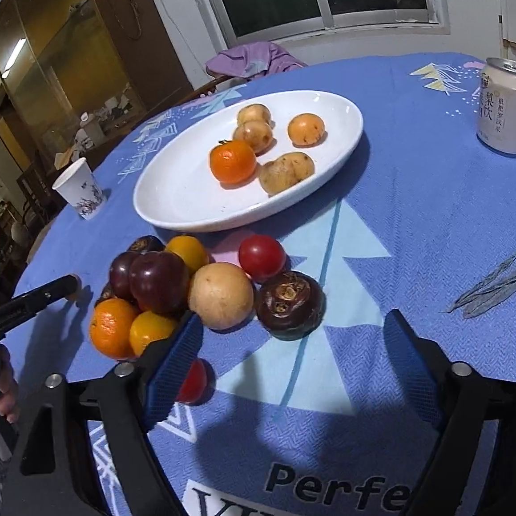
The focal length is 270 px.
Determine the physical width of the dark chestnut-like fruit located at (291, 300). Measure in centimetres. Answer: about 4.0 centimetres
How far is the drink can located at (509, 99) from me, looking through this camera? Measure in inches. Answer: about 6.4 inches
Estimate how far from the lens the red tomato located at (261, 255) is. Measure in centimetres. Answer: about 17.5 centimetres
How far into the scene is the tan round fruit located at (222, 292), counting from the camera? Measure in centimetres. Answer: about 15.9 centimetres
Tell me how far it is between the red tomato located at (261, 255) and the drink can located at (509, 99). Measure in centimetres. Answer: about 25.3 centimetres
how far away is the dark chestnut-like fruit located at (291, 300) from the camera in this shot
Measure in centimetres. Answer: about 15.1 centimetres
